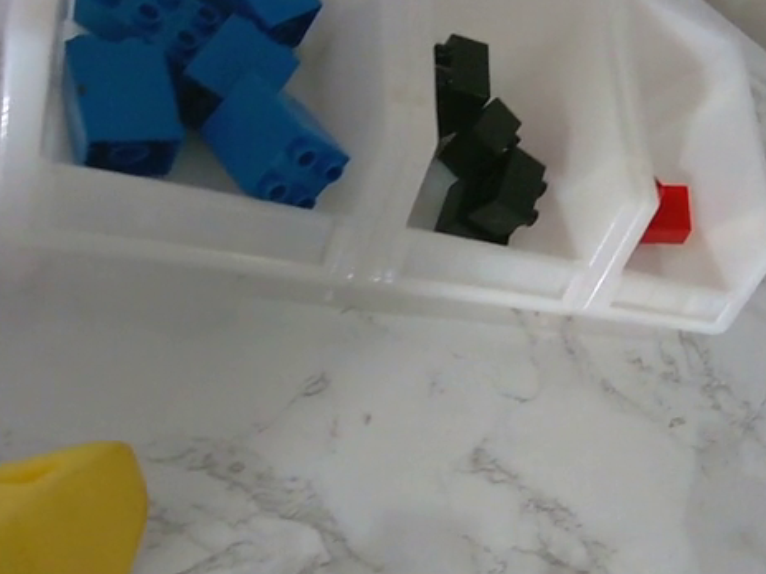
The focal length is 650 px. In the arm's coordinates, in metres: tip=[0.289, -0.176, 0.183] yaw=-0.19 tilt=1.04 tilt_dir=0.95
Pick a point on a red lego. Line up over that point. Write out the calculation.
Red lego: pixel (671, 225)
Where the gripper would land: (186, 511)
Error right in the image ≈ 0.241 m
Error up in the image ≈ 0.169 m
Image right, in the arm's axes = (cos(yaw), sin(yaw)) = (cos(-0.19), sin(-0.19)) = (0.982, -0.189)
Image up, in the arm's axes = (-sin(yaw), cos(yaw)) = (0.189, 0.982)
Move = error right × image right + error up × image up = 0.241 × (0.982, -0.189) + 0.169 × (0.189, 0.982) = (0.269, 0.120) m
Goal = tip + move = (0.289, -0.176) + (0.269, 0.120) = (0.558, -0.056) m
Length of the move = √(0.269² + 0.120²) = 0.295 m
Already lined up (within 0.02 m)? 0.295 ≥ 0.02, so no
